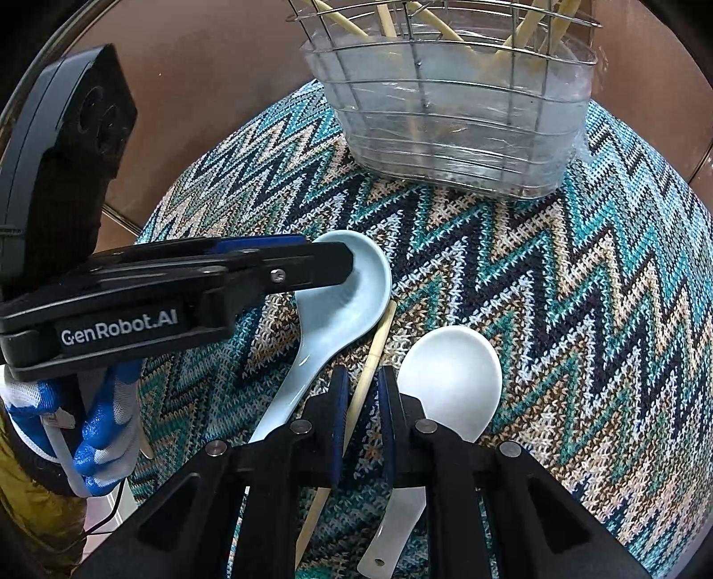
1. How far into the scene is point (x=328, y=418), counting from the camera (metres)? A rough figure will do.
It's about 0.09 m away.
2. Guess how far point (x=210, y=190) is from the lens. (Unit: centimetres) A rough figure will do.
Around 21 cm.
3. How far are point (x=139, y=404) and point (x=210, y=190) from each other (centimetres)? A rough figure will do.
About 20 cm, straight-line.
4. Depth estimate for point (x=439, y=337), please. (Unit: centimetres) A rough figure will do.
Roughly 11 cm from the viewpoint.
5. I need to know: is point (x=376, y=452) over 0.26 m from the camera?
No.
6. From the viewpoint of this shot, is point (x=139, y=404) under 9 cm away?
No.
